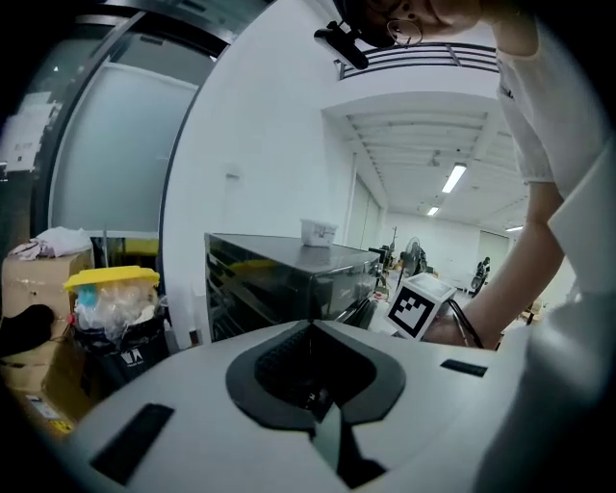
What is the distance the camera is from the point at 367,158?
252.3cm

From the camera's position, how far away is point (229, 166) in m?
0.81

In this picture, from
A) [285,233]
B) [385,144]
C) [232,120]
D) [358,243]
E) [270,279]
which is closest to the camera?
[270,279]

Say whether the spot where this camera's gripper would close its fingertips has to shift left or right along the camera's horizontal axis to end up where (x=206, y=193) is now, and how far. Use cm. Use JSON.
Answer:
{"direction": "left", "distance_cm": 61.5}

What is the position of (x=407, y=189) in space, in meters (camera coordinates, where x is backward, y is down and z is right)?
(-3.440, -1.673, 2.847)

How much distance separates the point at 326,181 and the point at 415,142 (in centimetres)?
169.7

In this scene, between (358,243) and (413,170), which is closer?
(413,170)

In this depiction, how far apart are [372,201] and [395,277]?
2.43 m

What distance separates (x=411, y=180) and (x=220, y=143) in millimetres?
3945

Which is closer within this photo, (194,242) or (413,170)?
(194,242)

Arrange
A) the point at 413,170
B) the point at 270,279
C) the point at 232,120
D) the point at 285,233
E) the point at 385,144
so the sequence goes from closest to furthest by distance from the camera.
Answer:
1. the point at 270,279
2. the point at 232,120
3. the point at 285,233
4. the point at 385,144
5. the point at 413,170

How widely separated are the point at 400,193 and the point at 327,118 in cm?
356.7

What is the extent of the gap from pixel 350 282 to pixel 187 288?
976 mm

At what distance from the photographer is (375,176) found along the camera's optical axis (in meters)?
3.23

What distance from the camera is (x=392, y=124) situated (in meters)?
1.51

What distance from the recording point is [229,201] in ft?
2.89

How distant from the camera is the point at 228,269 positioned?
0.35 meters

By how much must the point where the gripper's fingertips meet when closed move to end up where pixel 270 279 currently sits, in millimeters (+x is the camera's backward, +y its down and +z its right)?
(-135, 1, -70)

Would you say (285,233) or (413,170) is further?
(413,170)

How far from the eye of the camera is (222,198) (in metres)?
0.84

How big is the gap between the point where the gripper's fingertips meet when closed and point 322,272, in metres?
0.11

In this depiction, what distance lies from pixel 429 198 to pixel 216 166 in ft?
16.92

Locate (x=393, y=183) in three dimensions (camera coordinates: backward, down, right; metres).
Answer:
(-3.417, -1.775, 2.358)

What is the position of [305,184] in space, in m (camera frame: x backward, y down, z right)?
(-1.431, -0.666, -0.011)

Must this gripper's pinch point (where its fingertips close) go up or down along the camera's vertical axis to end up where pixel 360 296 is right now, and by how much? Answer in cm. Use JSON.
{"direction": "down", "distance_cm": 7.8}

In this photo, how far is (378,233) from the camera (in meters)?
5.15

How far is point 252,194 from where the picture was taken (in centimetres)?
100.3
